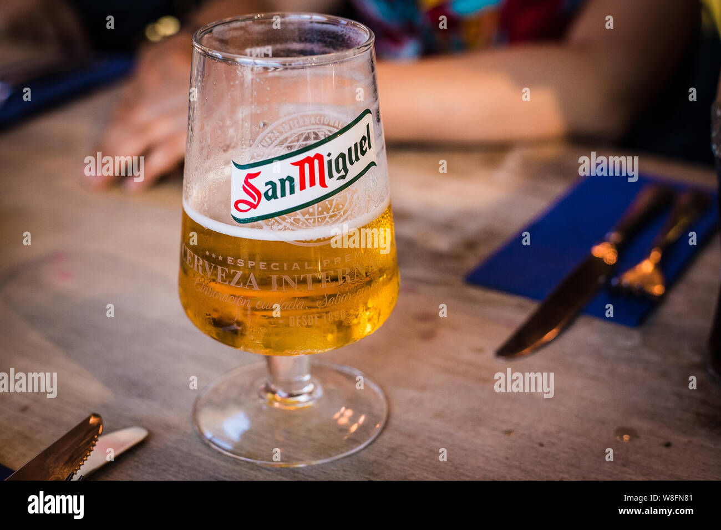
> Measure longest side of the beer at pixel (287, 283).
0.097 metres
> What size is the beer foam along its longest edge?
0.082 metres
> From the image, estimate how long the beer glass at pixel (287, 233) really is.
0.200 metres
> Width across the beer glass at pixel (287, 233), please.
0.093 metres
> Along the viewing direction, how far away is the knife at pixel (584, 277)?
0.597 metres
> Measure the straight-line distance from the fork at pixel (664, 239) to the knife at pixel (584, 277).
0.069 metres
